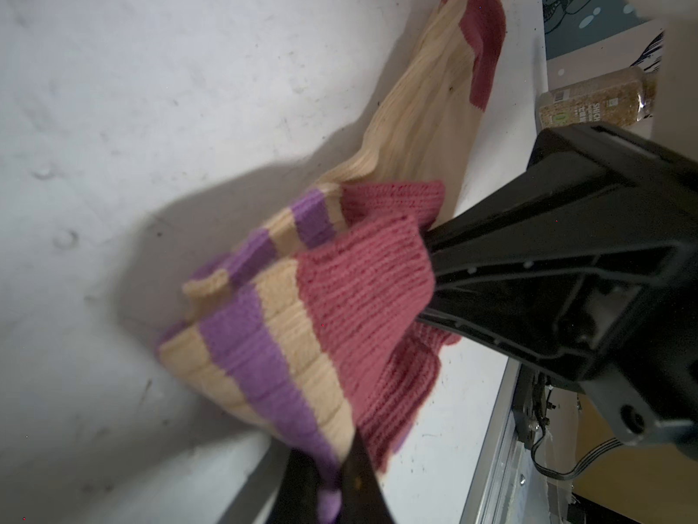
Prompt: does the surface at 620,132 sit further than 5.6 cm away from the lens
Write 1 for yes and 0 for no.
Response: 1

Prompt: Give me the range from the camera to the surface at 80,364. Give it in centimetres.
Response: Maybe 5.2 cm.

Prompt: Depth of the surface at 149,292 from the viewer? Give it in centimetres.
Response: I'd say 6.0 cm.

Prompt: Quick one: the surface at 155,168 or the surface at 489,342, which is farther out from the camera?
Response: The surface at 489,342 is deeper.

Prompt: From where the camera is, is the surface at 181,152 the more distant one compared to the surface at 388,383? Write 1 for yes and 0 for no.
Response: 0

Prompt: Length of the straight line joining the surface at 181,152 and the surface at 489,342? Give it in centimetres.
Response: Roughly 11.3 cm in a straight line.

